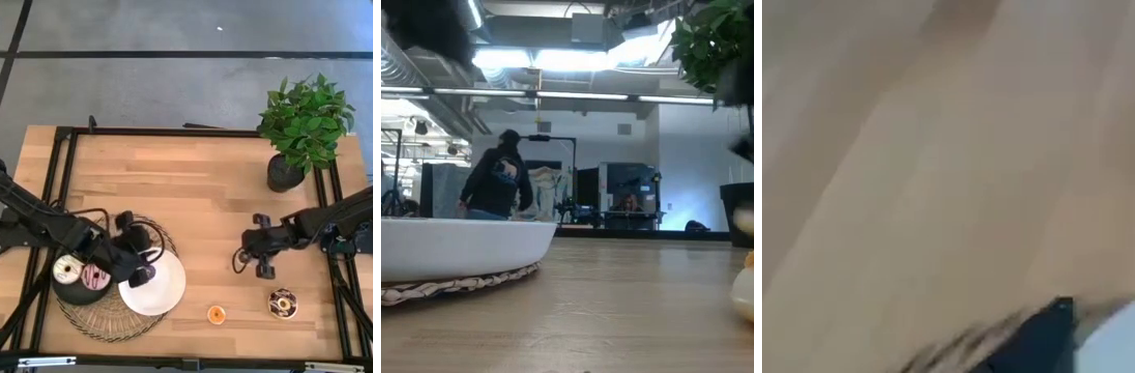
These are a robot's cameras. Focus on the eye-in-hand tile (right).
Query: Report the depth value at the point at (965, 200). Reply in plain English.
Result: That's 32.6 centimeters.
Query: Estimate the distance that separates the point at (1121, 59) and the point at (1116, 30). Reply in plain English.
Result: Somewhere around 2.8 centimeters.
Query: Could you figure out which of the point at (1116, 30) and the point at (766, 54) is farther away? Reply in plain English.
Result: The point at (766, 54), I'd say.
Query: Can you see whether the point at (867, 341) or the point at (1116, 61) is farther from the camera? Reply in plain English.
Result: My answer is the point at (1116, 61).
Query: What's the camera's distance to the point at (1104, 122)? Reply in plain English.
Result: About 32.9 centimeters.
